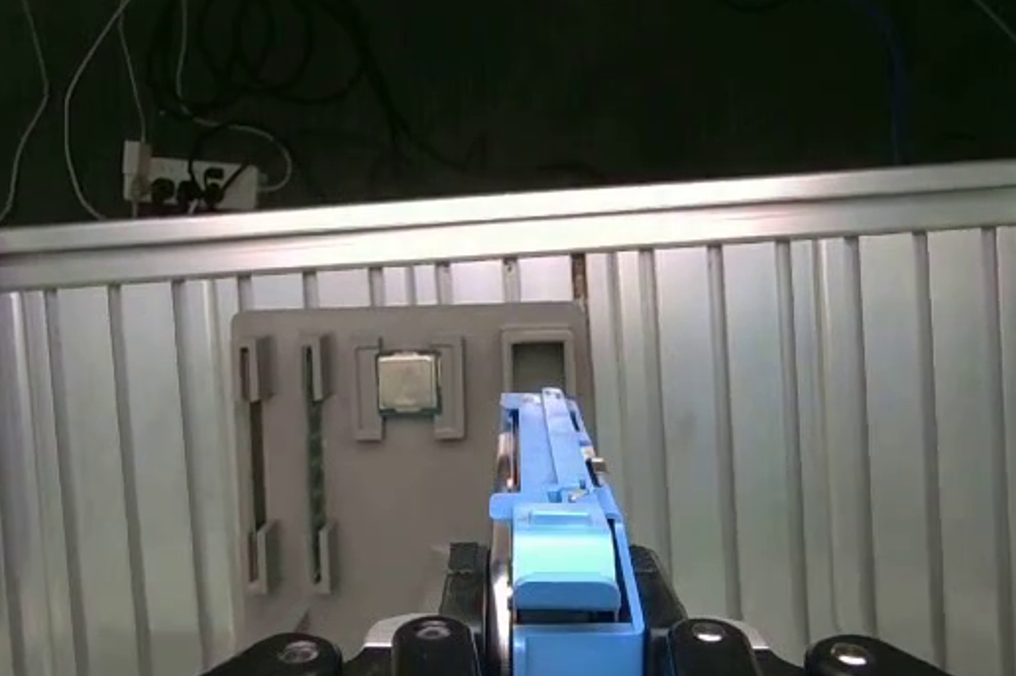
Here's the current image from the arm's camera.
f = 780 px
Tell me if the square silver processor chip is wider than 2 cm. (Y/N)
Y

